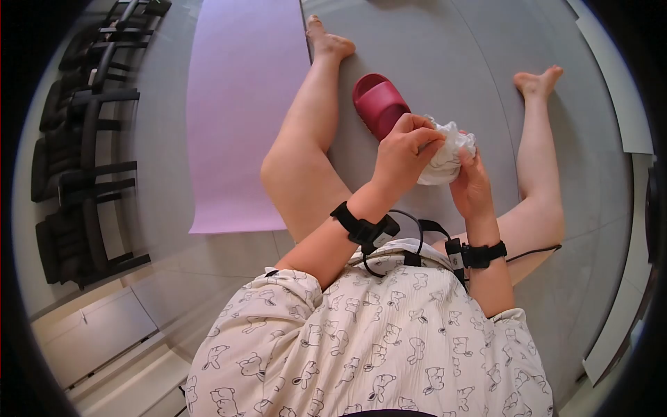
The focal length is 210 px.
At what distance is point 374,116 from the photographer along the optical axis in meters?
0.433

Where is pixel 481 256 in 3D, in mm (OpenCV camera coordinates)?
(230, 66, 278)

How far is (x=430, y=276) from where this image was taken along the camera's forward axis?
0.273 m

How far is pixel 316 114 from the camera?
414mm

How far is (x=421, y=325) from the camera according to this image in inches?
7.50

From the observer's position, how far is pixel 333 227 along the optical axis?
0.300 metres

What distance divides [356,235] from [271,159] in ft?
0.778

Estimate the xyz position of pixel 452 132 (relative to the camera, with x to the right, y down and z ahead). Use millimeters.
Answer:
(174, -126, 270)

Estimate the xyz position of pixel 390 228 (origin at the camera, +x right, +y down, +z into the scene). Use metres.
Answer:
(0.083, 0.021, 0.323)

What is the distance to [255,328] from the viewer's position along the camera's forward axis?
0.564ft

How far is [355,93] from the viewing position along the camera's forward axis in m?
0.475

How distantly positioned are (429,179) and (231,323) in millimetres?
339

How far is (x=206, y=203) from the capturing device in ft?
2.234

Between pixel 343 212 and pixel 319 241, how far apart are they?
0.178 ft

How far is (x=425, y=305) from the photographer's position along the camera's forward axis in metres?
0.221

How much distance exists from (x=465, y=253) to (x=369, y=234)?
181 millimetres

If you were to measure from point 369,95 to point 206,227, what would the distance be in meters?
0.707
